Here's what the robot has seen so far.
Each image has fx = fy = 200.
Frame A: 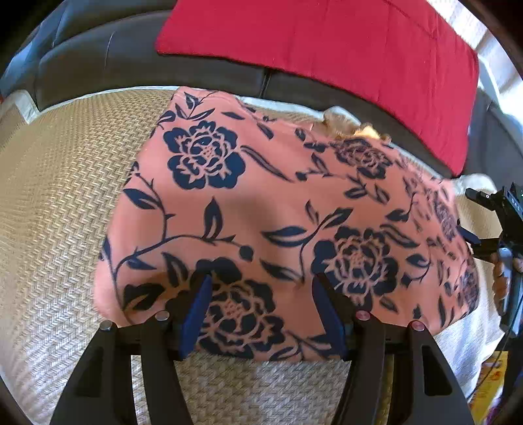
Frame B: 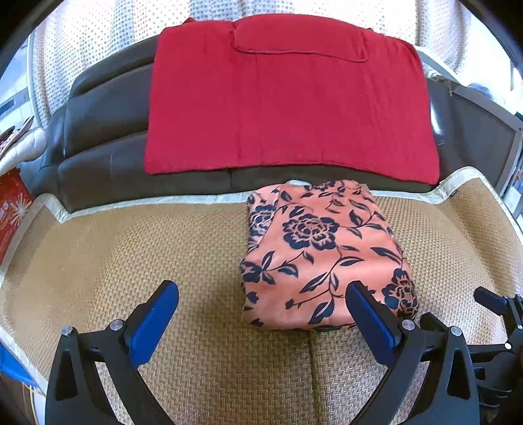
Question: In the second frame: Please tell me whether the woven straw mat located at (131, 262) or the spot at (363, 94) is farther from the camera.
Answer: The spot at (363, 94)

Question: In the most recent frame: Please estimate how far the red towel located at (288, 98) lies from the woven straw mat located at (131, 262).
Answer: Approx. 20.7 inches

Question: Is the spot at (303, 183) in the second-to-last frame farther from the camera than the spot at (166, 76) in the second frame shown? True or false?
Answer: False

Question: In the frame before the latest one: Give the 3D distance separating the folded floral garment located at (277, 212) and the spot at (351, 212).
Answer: Approx. 2.3 inches

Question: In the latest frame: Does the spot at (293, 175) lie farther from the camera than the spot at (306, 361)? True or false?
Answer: True

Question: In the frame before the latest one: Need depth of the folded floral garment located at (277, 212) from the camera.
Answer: Approx. 4.8 inches

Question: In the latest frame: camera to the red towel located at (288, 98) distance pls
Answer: Approx. 17.4 inches

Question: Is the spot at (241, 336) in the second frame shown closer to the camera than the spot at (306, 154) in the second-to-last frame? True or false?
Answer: False

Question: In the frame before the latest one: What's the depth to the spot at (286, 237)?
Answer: Approx. 4.7 inches

